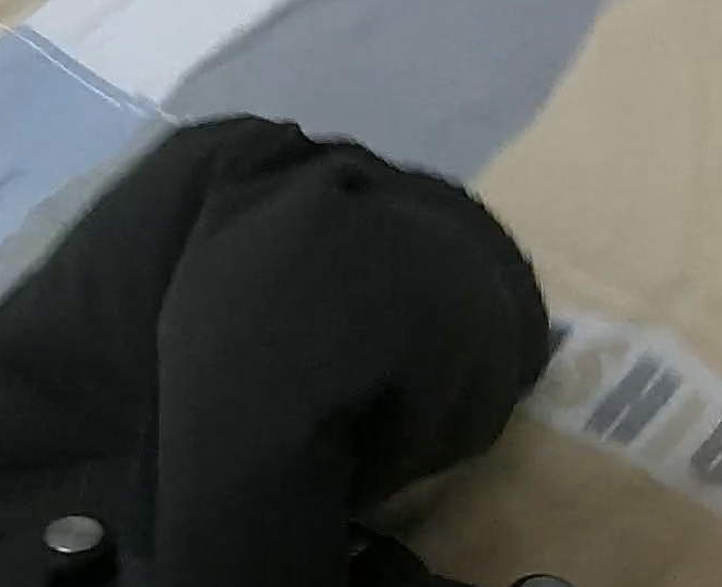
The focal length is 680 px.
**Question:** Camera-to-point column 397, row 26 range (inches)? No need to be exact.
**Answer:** Its depth is about 10 in.

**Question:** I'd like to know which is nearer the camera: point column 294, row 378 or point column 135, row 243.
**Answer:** That would be point column 294, row 378.

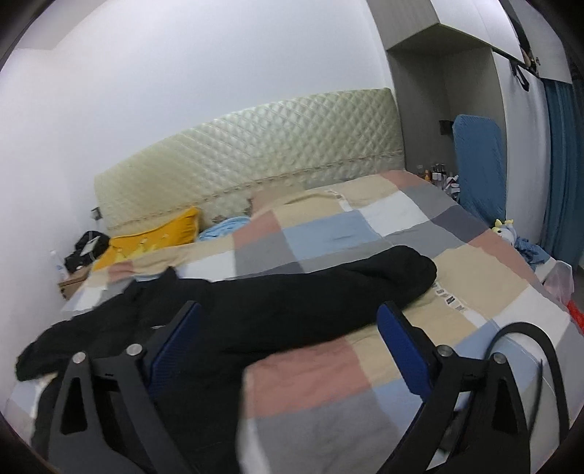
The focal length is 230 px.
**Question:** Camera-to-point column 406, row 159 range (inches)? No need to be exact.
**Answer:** Its depth is about 40 in.

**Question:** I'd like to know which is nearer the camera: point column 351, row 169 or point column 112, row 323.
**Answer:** That would be point column 112, row 323.

